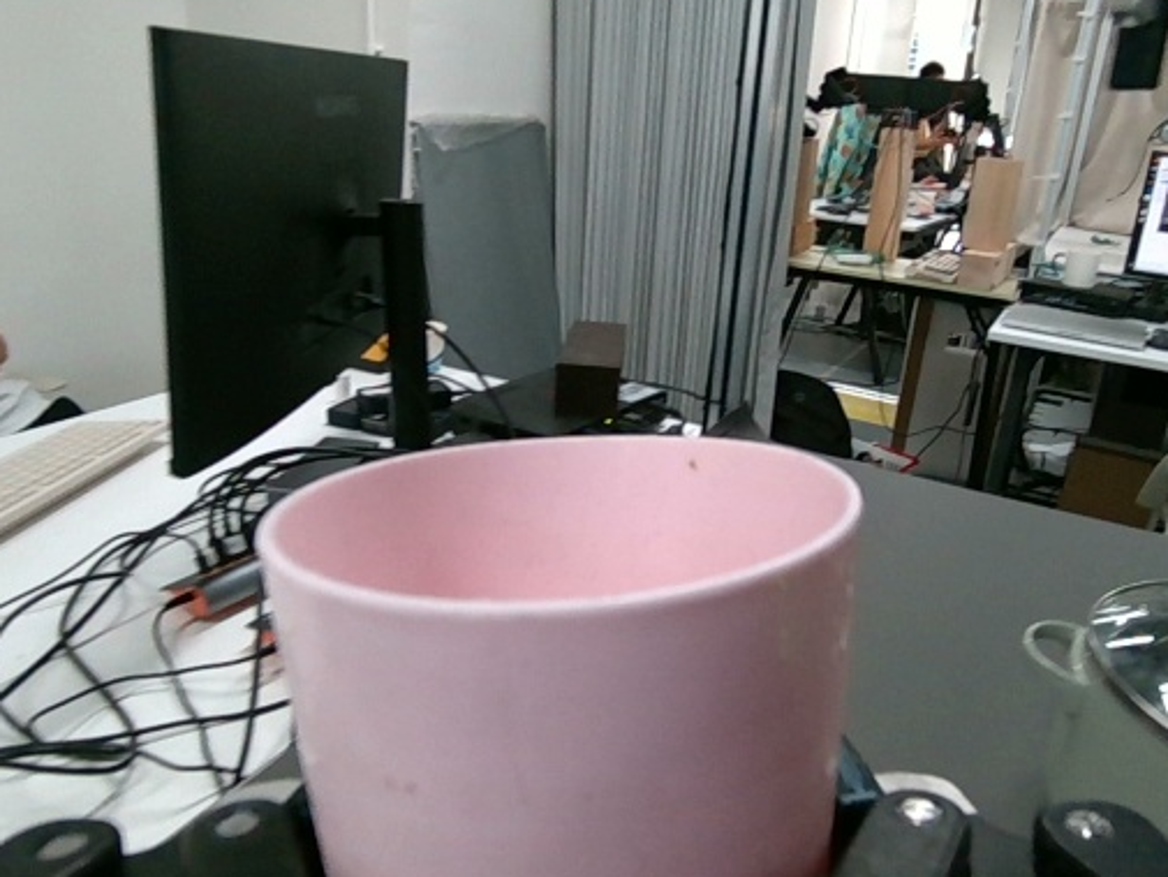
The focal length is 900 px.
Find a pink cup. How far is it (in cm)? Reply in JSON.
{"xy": [577, 688], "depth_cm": 8.2}
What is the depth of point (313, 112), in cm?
79.1
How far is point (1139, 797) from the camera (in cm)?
50.4
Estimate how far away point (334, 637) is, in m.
0.084
